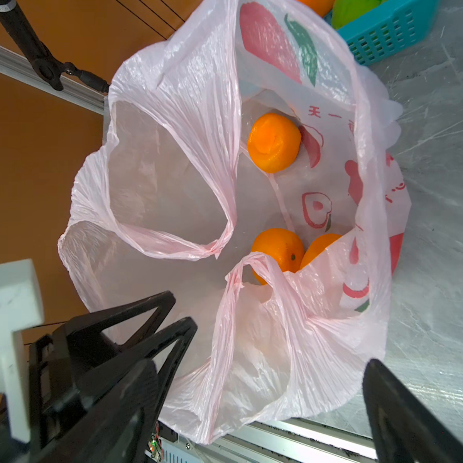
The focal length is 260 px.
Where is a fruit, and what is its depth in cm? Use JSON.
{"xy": [274, 142], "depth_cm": 34.4}
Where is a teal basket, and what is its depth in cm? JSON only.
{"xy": [377, 41], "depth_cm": 27.1}
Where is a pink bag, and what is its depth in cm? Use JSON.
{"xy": [286, 340], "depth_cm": 19.5}
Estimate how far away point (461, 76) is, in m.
0.269
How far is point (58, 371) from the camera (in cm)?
17.0
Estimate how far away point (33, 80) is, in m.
0.707
